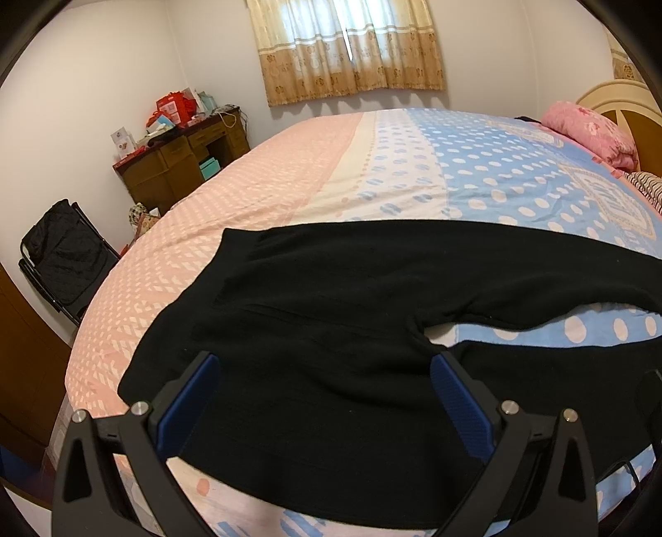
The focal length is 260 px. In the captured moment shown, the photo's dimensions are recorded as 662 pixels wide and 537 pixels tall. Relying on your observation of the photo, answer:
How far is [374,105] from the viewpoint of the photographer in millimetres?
1724

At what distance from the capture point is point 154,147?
118.0 centimetres

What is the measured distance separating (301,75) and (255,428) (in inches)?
91.16

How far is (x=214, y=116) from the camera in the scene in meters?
1.613

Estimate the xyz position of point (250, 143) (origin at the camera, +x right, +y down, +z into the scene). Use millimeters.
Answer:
(-719, -1375, 2159)

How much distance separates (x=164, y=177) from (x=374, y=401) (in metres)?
1.781

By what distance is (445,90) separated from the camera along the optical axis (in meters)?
1.443

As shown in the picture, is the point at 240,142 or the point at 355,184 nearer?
the point at 355,184

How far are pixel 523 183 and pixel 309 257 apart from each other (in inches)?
17.05

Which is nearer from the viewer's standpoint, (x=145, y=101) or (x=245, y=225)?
(x=245, y=225)

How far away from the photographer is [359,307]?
0.700ft

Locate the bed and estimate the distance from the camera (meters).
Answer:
[372, 165], 0.468 meters

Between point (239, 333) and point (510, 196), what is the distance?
437 millimetres

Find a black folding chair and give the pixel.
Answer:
[62,256]

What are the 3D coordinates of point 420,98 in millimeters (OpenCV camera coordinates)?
(808, -1520, 1576)

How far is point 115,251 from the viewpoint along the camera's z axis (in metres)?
1.199

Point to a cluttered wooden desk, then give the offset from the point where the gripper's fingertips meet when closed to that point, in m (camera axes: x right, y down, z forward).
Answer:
[178, 161], offset (-0.977, -0.852, 1.241)

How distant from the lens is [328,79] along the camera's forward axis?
157.9 cm

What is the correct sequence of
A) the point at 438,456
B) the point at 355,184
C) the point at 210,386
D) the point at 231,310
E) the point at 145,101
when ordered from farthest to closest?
1. the point at 145,101
2. the point at 355,184
3. the point at 231,310
4. the point at 438,456
5. the point at 210,386

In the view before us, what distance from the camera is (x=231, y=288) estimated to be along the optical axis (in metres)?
0.247
